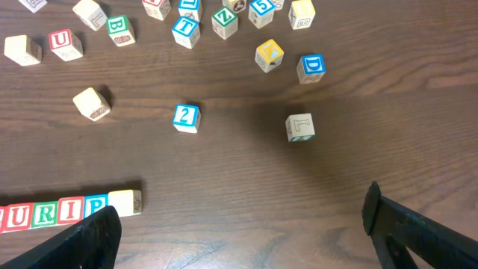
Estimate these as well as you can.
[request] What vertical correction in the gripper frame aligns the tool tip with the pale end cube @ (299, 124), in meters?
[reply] down: 0.051m
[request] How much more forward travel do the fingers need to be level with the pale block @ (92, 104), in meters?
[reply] ~0.238m
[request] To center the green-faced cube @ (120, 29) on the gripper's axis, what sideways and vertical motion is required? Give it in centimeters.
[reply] left: 17.4cm, up: 6.3cm
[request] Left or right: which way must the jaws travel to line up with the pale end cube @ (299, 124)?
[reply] right
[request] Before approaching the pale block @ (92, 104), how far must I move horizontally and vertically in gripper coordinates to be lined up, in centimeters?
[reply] left: 19.7cm, down: 2.9cm
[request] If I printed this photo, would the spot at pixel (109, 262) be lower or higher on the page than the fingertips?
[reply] lower
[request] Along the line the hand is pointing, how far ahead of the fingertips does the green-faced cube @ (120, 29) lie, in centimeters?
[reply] ~31.6cm
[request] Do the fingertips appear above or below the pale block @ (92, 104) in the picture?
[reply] below
